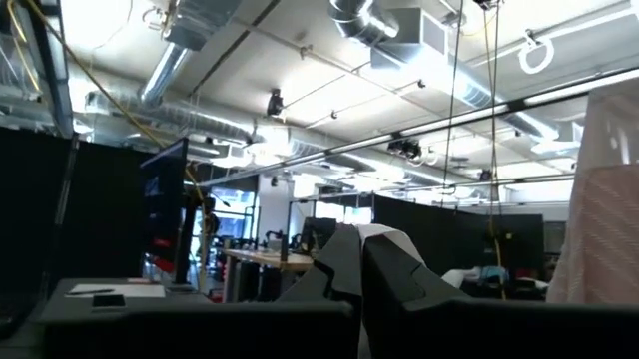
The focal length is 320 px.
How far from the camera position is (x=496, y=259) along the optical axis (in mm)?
2482

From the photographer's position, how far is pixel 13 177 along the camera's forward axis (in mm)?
1919

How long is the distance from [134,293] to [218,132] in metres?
3.897

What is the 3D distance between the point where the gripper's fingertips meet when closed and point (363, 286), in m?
0.024

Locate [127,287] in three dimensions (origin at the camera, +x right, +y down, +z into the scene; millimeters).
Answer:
(-675, 370, 1112)

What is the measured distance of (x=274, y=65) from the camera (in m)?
3.628

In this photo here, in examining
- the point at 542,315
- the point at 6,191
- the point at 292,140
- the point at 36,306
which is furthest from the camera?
the point at 292,140

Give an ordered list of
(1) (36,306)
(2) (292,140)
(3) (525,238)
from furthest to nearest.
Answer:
(2) (292,140) > (3) (525,238) > (1) (36,306)

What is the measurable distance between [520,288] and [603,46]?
2.207 meters

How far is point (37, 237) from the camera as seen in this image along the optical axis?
191.8 cm

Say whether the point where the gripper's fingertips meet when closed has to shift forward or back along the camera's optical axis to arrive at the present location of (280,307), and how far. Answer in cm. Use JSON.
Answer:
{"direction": "back", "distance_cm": 7.3}

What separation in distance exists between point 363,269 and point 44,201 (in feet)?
8.357

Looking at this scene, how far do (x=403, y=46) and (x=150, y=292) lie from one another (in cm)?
226.6

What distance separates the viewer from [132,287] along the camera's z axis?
111.9 centimetres

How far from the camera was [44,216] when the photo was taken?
1.953 metres

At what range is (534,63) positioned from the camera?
2.744 meters

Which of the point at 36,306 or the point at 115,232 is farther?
the point at 115,232

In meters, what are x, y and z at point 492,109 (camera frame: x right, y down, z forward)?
(1.369, -0.577, 2.587)

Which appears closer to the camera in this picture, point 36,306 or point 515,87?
point 36,306

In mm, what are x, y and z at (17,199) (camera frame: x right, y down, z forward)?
(-1814, 113, 1907)

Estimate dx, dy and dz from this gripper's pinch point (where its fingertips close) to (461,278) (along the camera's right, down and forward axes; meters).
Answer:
(1.087, 0.751, 2.427)

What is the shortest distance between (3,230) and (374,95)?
3.582 meters

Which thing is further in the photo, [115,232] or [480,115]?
[480,115]

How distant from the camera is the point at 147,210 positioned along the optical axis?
1131 millimetres

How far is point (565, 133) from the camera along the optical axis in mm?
3914

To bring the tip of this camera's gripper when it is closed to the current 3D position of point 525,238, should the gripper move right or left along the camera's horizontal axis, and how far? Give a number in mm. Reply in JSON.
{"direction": "right", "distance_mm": 1467}

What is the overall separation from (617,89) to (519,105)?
5.395 feet
